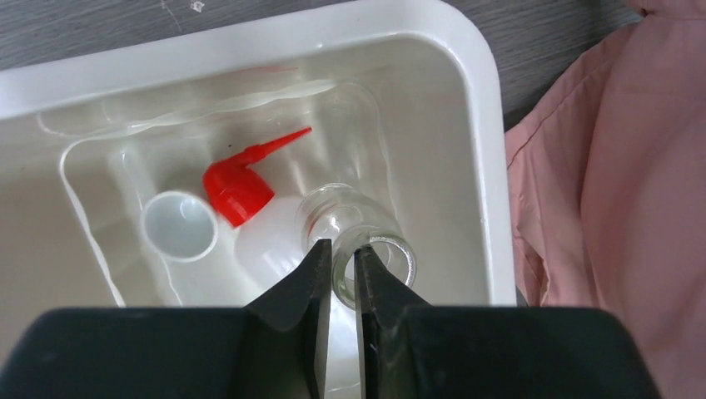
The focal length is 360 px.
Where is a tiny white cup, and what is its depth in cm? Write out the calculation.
Pixel: (177, 218)
Opposite edges: (140, 226), (216, 226)
Size in the image = 216 − 140 = 76 px
Real size ≈ 4.3 cm
Depth = focal length × real size ÷ size in the image = 360 × 4.3 ÷ 76 = 20.4 cm
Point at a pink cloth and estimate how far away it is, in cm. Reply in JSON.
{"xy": [606, 145], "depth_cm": 24.0}
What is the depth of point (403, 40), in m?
0.11
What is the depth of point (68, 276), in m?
0.18
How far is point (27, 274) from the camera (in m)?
0.16
